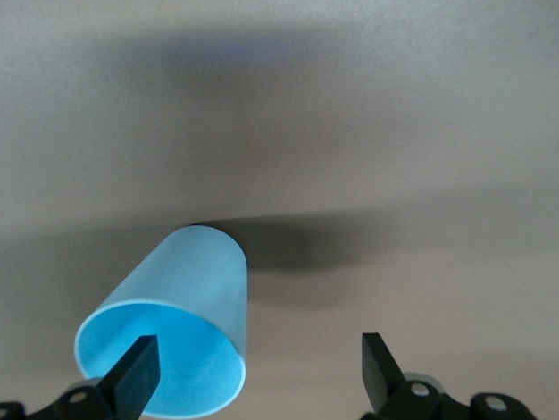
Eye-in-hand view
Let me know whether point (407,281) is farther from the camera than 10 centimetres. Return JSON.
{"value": true}
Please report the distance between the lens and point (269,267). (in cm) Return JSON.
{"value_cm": 22.8}
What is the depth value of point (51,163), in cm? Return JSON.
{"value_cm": 20.1}
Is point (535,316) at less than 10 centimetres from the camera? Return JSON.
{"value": false}
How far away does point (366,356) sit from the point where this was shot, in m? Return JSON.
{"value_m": 0.137}
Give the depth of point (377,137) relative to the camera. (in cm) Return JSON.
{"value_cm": 18.5}
